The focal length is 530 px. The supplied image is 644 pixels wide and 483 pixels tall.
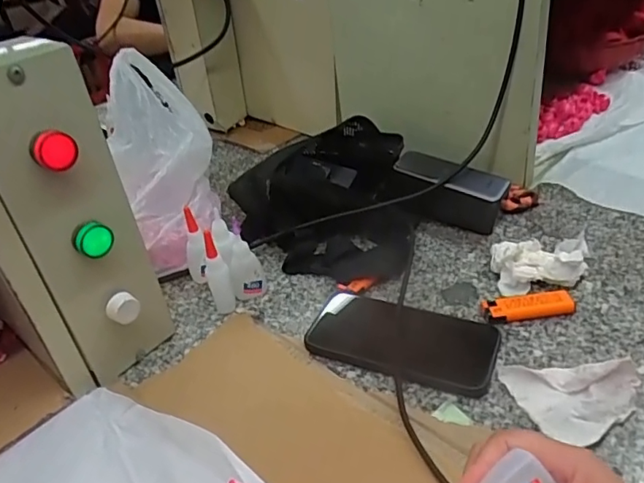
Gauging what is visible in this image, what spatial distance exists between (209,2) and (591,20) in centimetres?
60.5

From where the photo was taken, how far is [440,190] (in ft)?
1.999

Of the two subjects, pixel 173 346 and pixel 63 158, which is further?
pixel 173 346

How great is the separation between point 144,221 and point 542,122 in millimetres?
563

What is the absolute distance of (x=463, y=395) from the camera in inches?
16.91

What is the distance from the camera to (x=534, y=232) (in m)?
0.614

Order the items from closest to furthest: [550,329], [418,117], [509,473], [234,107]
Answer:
[509,473] → [550,329] → [418,117] → [234,107]

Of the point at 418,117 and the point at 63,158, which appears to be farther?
the point at 418,117

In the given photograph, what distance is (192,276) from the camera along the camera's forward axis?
60.4 cm

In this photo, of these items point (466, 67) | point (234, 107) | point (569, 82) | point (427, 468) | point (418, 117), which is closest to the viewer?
point (427, 468)

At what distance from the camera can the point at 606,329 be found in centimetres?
47.4

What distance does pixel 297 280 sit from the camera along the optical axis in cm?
58.4

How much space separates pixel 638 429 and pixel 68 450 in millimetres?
427

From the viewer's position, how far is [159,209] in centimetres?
64.2

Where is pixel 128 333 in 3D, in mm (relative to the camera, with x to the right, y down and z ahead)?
(-177, 85, 490)

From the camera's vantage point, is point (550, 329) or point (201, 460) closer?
point (201, 460)

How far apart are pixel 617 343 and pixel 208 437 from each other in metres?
0.349

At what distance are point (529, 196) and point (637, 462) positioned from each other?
1.154ft

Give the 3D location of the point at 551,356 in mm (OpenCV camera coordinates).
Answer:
(196, 98, 457)

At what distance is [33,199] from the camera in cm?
38.8

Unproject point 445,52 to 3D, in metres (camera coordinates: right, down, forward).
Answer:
(0.157, -0.241, 0.681)

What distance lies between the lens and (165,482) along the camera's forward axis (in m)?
0.376

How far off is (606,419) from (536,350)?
82 millimetres
